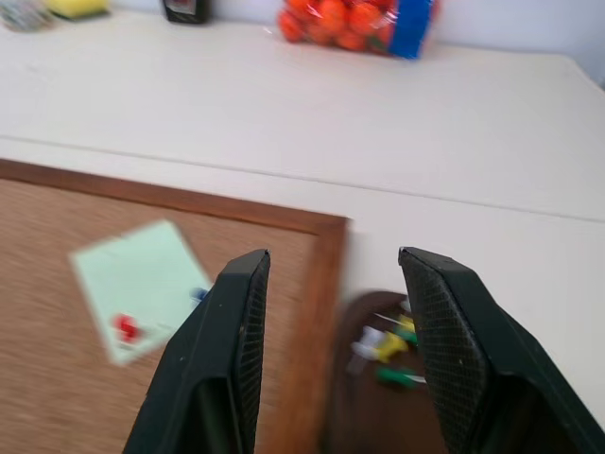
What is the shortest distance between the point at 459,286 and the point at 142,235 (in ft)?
0.579

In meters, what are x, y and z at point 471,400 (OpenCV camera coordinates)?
(0.030, 0.030, 0.063)

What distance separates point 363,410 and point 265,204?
12.8 cm

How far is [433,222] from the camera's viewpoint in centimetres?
24.6

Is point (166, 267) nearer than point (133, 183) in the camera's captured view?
Yes

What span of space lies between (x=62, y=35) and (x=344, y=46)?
0.371m

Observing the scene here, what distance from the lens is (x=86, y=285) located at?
17.8cm

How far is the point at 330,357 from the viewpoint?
15.5cm

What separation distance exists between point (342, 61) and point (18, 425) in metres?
0.465

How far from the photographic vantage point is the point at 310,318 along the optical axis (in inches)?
6.69

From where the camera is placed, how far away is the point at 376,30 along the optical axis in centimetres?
46.7

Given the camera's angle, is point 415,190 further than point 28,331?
Yes

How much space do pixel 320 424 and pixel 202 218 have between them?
131 millimetres

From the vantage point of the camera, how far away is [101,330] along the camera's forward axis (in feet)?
0.528

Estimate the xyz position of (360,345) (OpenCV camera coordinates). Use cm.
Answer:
(2.8, 5.2, 16.1)

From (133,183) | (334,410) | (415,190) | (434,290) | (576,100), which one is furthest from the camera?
(576,100)

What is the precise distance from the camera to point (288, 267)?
19.4cm

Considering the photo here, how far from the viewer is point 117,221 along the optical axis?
0.697 ft

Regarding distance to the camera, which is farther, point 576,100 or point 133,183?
point 576,100

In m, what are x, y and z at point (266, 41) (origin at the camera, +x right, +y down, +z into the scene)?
(-0.043, -0.258, 0.511)

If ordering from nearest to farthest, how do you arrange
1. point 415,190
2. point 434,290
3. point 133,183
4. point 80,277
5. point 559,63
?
point 434,290, point 80,277, point 133,183, point 415,190, point 559,63

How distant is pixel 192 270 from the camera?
189 mm

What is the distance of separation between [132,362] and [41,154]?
8.15 inches
